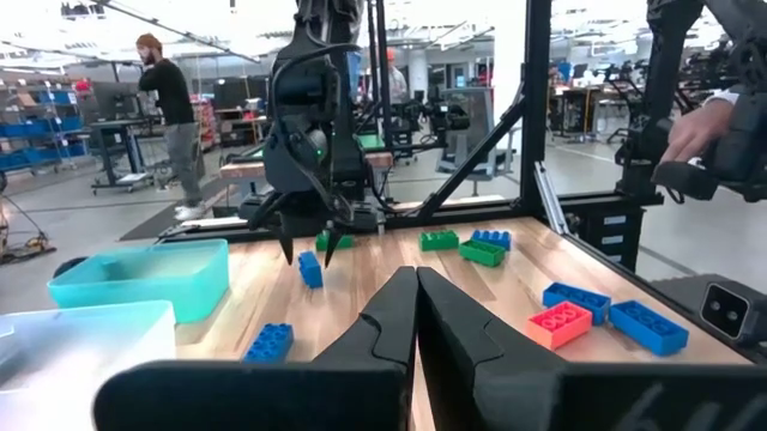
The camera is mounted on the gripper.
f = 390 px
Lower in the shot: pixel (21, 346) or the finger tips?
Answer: Pixel (21, 346)
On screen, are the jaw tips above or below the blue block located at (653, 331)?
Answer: Above
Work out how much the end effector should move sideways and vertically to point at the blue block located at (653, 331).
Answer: Right 9.6in and down 6.7in
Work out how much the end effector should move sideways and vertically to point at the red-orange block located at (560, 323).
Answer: Right 6.4in and down 6.9in
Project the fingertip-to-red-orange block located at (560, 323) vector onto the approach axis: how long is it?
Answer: 9.1in
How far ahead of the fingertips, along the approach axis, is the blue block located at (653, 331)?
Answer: 8.3in
